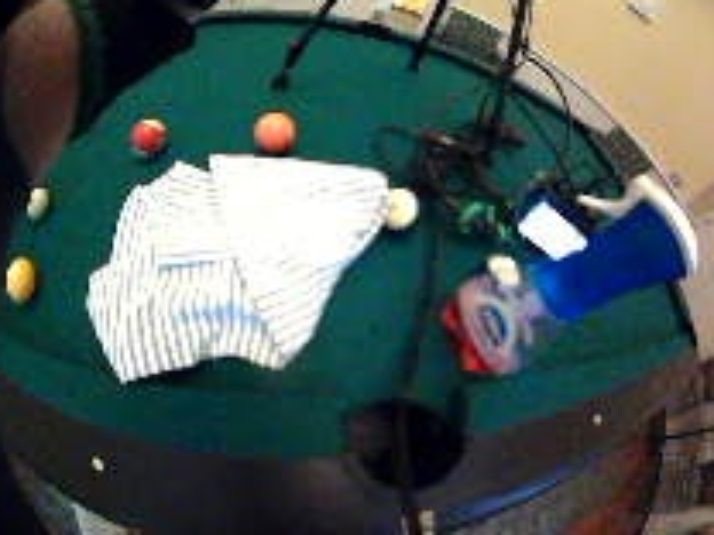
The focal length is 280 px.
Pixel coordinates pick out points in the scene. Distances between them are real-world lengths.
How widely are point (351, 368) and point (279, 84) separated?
0.537 meters

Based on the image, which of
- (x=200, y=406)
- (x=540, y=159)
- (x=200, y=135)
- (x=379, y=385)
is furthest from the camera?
(x=540, y=159)

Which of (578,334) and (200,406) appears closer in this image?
(200,406)

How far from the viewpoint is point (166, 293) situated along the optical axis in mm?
239

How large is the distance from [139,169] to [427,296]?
0.462m

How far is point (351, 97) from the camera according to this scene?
519mm

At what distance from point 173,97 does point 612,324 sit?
0.973 meters

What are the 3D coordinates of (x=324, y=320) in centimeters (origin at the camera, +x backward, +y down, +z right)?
(-29.7, 5.7, -3.5)

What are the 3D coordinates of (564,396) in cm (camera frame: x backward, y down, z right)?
(-25.5, 15.9, 25.0)

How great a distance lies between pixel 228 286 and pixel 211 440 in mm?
145

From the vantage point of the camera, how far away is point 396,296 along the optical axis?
32.6 cm

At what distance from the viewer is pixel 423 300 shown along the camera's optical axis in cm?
31.2

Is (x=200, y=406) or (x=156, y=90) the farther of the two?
(x=156, y=90)

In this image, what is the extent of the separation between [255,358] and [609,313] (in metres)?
0.579

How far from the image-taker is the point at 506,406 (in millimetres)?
241

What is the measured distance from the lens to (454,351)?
0.307m

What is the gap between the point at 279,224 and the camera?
0.286 m

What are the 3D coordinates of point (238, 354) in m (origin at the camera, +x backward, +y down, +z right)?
(-0.257, 0.087, -0.119)

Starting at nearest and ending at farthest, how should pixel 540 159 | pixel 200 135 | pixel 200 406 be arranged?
pixel 200 406, pixel 200 135, pixel 540 159

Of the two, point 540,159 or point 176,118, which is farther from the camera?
point 540,159

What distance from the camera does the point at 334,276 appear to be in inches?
11.67

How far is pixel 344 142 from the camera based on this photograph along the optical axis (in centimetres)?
44.1

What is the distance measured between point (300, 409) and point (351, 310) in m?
0.125
